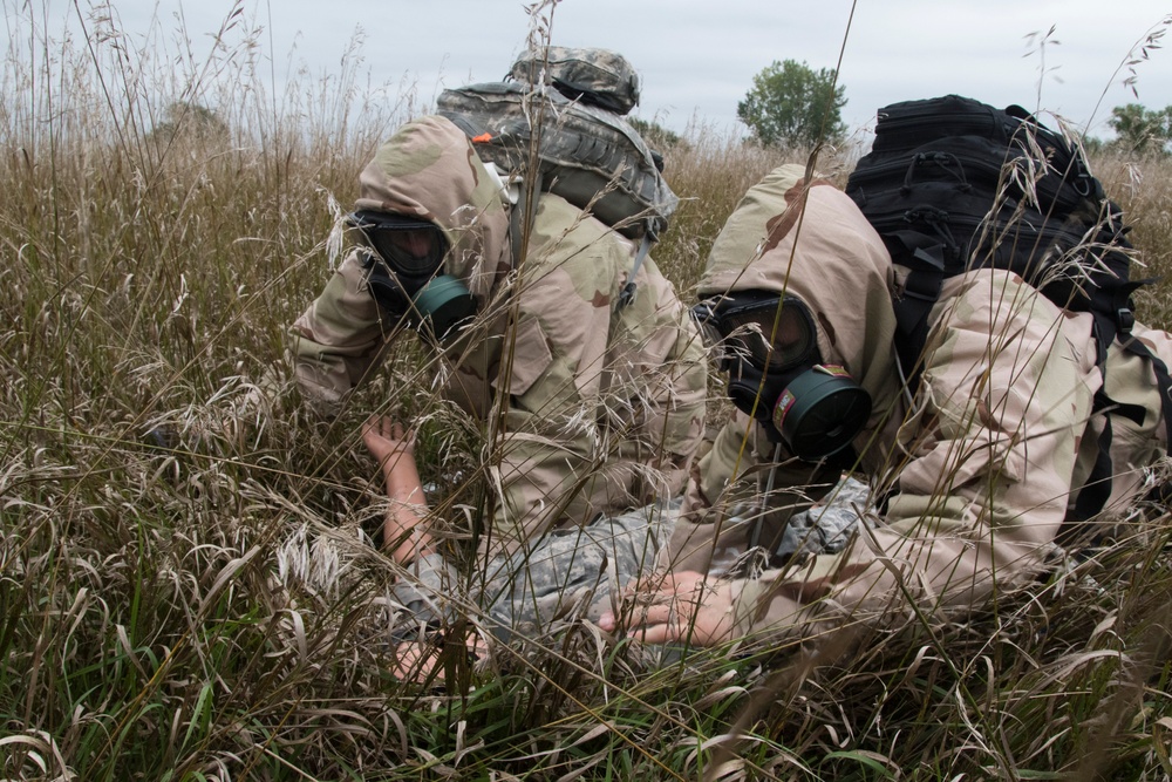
1. As seen in the photo, which lies farther from the camera: the gas mask at (x=783, y=373) or the suit sleeve at (x=336, y=338)?
[A] the suit sleeve
[B] the gas mask
A
2. From this vantage point, how far off is the protective hood at (x=813, y=271)?
[A] 0.95 m
[B] 0.52 m
[C] 1.74 m
[D] 3.19 m
C
3. which is deeper the spot at (x=757, y=298) or the desert camouflage suit at (x=526, y=341)
[A] the spot at (x=757, y=298)
[B] the desert camouflage suit at (x=526, y=341)
B
4. i need the depth for the spot at (x=804, y=396)
[A] 1.71 m
[B] 2.86 m
[C] 8.00 m
[D] 4.78 m
A
